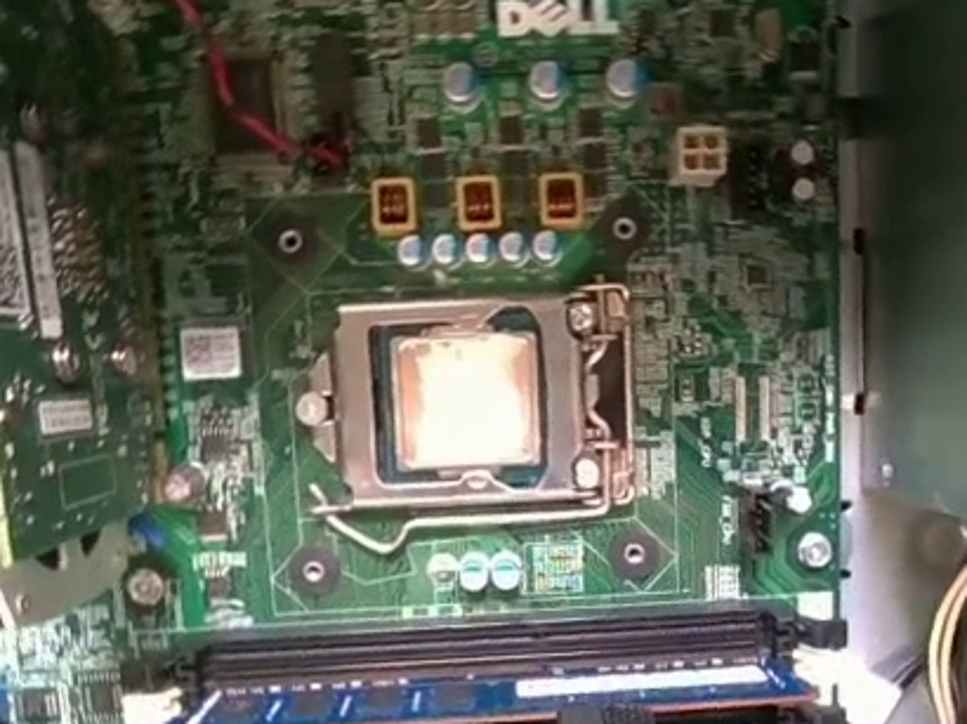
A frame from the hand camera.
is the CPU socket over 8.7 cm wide No
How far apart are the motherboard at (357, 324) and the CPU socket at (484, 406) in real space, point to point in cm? Approximately 3.4 cm
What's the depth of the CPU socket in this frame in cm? Approximately 21.0 cm
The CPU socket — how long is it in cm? Approximately 7.3 cm
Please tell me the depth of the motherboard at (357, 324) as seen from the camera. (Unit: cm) Approximately 20.7 cm
